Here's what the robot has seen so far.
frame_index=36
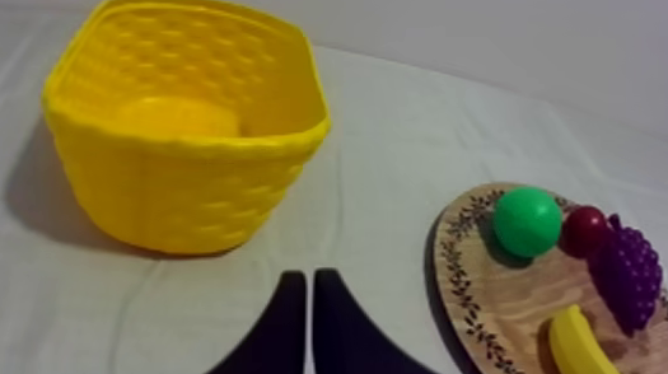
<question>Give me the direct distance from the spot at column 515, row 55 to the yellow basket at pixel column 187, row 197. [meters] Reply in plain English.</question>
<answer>A string stretched from the spot at column 515, row 55 to the yellow basket at pixel column 187, row 197 would measure 0.654 meters.</answer>
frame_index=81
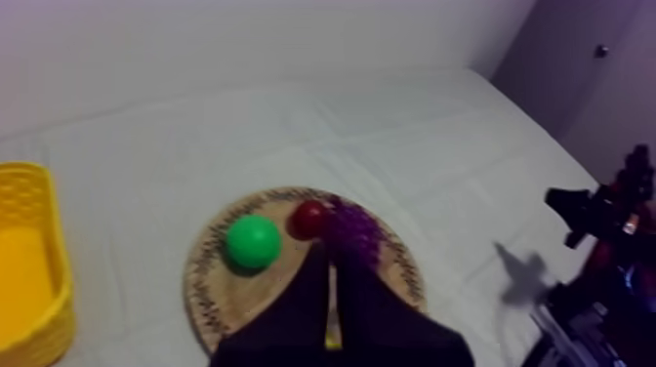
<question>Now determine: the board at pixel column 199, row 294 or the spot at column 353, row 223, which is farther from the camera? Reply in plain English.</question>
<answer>Of the board at pixel column 199, row 294 and the spot at column 353, row 223, the more distant from the viewpoint is the spot at column 353, row 223.</answer>
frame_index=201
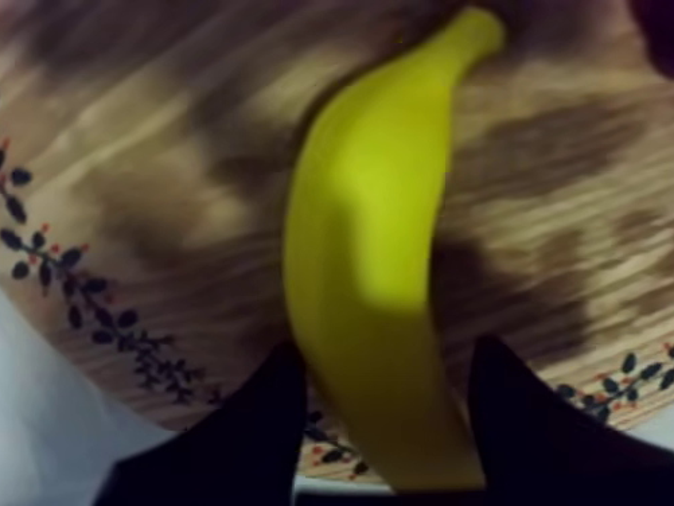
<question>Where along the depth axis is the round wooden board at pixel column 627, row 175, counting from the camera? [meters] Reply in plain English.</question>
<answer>Relative to the camera, the round wooden board at pixel column 627, row 175 sits at a depth of 0.135 meters.</answer>
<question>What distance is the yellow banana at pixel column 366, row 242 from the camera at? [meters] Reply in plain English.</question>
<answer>The estimated depth of the yellow banana at pixel column 366, row 242 from the camera is 0.116 meters.</answer>
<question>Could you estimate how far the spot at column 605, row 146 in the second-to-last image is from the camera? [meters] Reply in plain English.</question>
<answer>Measured from the camera, the spot at column 605, row 146 in the second-to-last image is 1.295 meters away.</answer>
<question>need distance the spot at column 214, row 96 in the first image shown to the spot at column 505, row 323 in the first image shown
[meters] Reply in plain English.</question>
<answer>distance from the spot at column 214, row 96 in the first image shown to the spot at column 505, row 323 in the first image shown is roughly 0.354 meters</answer>
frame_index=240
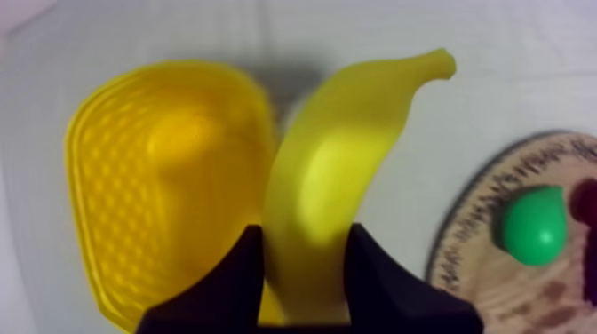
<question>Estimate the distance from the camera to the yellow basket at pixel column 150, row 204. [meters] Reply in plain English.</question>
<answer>The estimated depth of the yellow basket at pixel column 150, row 204 from the camera is 0.329 meters.</answer>
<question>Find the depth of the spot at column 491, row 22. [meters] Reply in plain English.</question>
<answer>From where the picture was taken, the spot at column 491, row 22 is about 0.295 meters away.</answer>
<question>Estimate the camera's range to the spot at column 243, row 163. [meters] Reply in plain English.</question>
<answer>In this image, the depth of the spot at column 243, row 163 is roughly 0.326 meters.</answer>
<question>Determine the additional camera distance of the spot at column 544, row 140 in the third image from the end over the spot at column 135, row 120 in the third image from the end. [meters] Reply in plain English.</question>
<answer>The difference in camera distance, the spot at column 544, row 140 in the third image from the end minus the spot at column 135, row 120 in the third image from the end, is 0.501 meters.</answer>
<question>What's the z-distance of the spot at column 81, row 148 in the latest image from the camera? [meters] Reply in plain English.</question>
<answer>Relative to the camera, the spot at column 81, row 148 in the latest image sits at a depth of 0.259 meters.</answer>
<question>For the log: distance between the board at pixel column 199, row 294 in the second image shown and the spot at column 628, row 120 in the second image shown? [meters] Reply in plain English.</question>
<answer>The 3D distance between the board at pixel column 199, row 294 in the second image shown and the spot at column 628, row 120 in the second image shown comes to 1.655 meters.</answer>
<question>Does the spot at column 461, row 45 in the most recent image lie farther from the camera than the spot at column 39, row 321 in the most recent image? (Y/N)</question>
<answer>N</answer>
